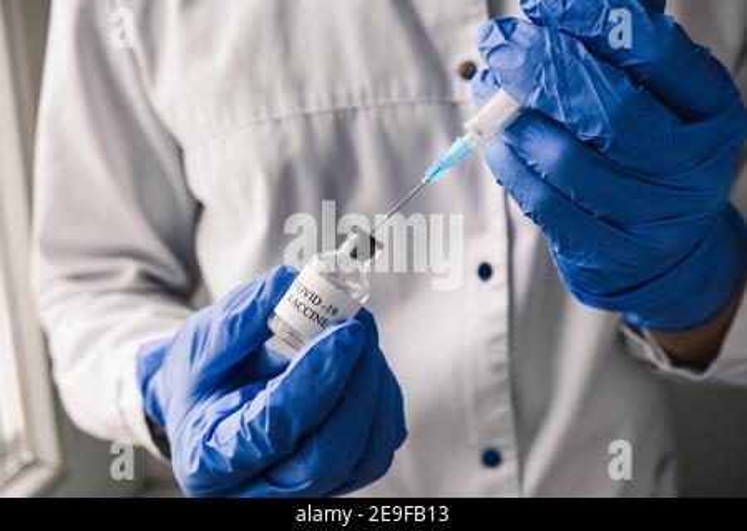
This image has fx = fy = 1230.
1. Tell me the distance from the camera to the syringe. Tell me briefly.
46.8cm.
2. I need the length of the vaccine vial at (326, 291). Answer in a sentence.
I'd guess 5.2cm.
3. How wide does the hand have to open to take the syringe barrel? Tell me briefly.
1.1cm wide.
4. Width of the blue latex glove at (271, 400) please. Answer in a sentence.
That'd be about 10.9cm.
